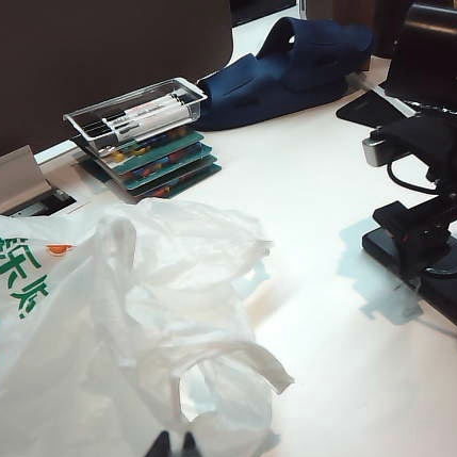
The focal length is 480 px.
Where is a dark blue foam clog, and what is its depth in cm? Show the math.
Position in the image: (282, 66)
Edge pixels: (270, 30), (293, 112)
Apparent size = √((293 - 270)² + (112 - 30)²) = 85 px
Actual size ≈ 13.2 cm
Distance from the camera = focal length · actual size / apparent size = 480 · 13.2 / 85 = 74.5 cm
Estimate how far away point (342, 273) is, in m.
0.48
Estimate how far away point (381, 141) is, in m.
0.42
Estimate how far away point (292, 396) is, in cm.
38.0
